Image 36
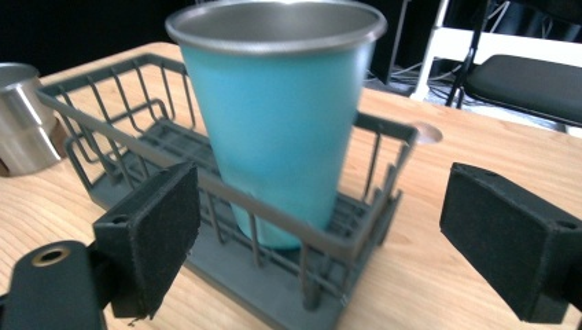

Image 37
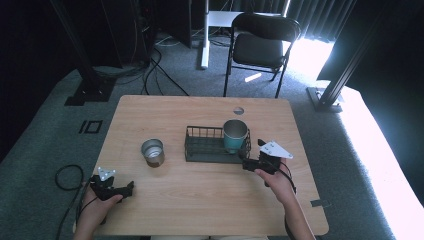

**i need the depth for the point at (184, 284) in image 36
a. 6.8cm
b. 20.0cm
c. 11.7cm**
b.

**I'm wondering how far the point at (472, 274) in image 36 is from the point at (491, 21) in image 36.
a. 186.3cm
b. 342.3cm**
a.

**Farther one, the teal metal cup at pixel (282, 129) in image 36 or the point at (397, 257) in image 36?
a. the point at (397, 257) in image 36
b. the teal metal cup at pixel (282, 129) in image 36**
a.

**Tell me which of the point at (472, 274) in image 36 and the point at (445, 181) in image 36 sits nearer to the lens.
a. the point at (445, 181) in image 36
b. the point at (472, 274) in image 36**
b.

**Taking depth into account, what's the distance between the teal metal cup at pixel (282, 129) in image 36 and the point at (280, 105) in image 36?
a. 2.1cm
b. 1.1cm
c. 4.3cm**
b.

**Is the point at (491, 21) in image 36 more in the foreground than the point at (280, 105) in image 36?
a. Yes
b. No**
b.

